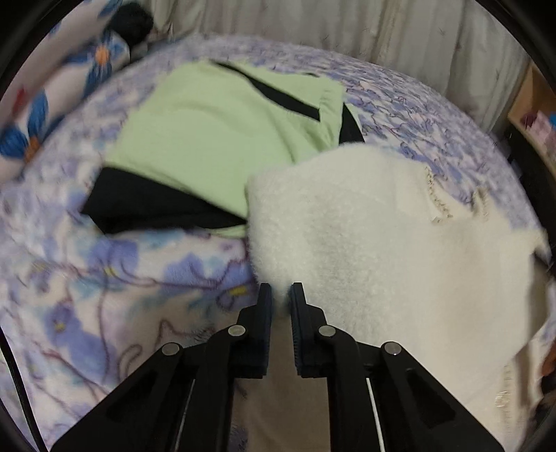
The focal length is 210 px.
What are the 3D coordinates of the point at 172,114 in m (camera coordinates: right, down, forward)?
(-0.107, -0.125, 0.176)

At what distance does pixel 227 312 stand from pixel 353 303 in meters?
0.081

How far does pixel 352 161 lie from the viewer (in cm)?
17.5

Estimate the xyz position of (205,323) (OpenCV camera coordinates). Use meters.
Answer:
(-0.047, 0.057, 0.127)

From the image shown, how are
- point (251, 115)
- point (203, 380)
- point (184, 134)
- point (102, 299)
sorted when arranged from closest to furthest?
point (203, 380) → point (102, 299) → point (184, 134) → point (251, 115)

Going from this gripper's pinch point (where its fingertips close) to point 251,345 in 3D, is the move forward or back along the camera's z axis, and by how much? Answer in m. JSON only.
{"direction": "back", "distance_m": 0.058}

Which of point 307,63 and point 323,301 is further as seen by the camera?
point 307,63

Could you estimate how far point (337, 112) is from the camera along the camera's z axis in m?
0.224

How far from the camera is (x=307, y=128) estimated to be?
21.2 centimetres

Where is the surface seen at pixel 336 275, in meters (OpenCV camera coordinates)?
(0.036, 0.024, 0.125)

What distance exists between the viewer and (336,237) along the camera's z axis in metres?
0.135

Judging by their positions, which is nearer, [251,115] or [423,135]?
[251,115]

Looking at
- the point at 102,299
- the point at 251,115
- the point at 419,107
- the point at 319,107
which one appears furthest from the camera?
the point at 419,107

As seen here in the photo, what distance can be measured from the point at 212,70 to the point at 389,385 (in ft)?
1.233

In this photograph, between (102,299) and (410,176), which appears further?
(410,176)

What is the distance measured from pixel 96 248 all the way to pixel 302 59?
0.648 meters

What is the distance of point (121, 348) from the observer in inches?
3.95

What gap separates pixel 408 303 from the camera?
0.420 feet

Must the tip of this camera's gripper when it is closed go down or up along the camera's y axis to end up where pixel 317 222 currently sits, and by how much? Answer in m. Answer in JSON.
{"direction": "up", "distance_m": 0.044}

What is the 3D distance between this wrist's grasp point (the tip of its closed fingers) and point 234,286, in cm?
3.3

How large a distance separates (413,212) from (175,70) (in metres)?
0.405

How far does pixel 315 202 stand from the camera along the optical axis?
5.64 inches

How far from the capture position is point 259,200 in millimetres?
144

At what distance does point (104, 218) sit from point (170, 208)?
64mm

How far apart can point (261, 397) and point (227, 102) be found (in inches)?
10.62

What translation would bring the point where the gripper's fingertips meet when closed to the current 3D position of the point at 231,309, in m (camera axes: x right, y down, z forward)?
(-0.030, 0.014, 0.005)

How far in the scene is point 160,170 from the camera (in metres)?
0.141
